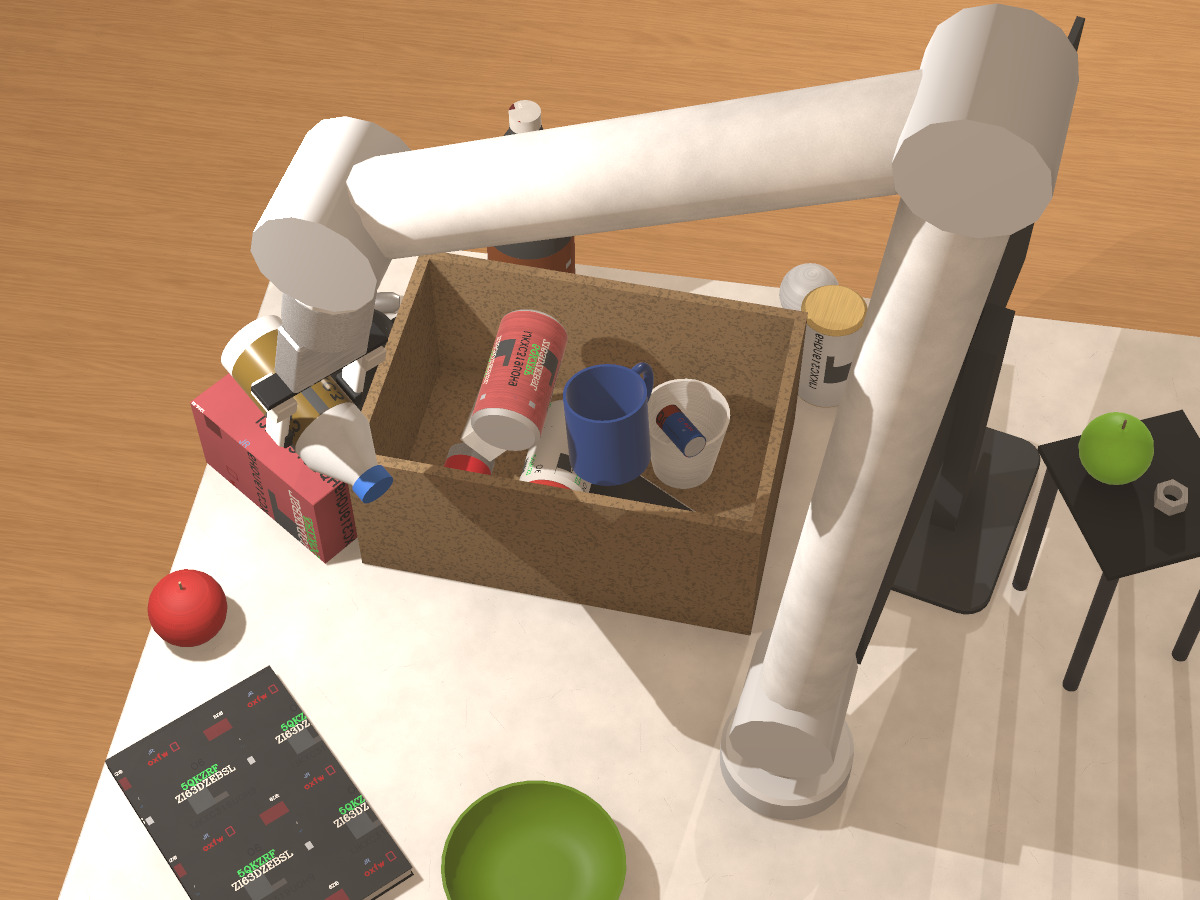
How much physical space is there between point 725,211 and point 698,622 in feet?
2.411

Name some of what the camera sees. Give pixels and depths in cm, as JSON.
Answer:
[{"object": "bottle", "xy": [316, 417], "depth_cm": 154.8}, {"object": "can", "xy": [829, 342], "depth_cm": 195.3}]

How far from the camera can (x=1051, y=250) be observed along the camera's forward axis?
10.369 feet

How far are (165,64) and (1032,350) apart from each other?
1.879 meters

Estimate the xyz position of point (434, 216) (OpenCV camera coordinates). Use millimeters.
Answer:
(-107, -151, 1288)

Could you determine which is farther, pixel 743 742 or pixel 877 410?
pixel 743 742

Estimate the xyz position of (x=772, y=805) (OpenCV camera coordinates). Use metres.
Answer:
(0.151, 0.311, 1.744)

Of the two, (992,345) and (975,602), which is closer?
(992,345)

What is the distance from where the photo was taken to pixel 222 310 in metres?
3.091

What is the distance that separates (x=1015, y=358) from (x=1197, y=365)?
188mm

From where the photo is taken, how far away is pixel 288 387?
4.920 feet

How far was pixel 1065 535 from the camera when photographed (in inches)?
76.62

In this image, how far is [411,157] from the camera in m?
1.306

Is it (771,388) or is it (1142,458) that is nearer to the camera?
(1142,458)

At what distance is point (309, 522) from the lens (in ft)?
6.179

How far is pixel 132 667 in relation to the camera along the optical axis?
2.712 metres

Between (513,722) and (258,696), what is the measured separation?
0.234m

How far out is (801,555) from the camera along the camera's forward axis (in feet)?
4.936
